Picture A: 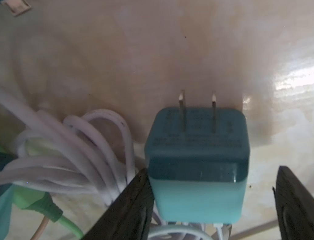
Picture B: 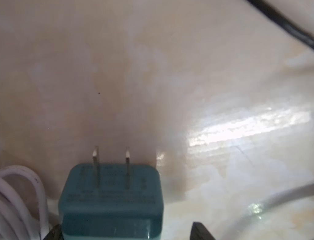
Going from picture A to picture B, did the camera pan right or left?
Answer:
right
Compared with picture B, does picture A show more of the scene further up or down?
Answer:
down
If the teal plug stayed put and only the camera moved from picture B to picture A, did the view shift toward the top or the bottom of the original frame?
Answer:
the bottom
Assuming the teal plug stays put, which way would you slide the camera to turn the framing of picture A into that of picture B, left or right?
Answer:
right
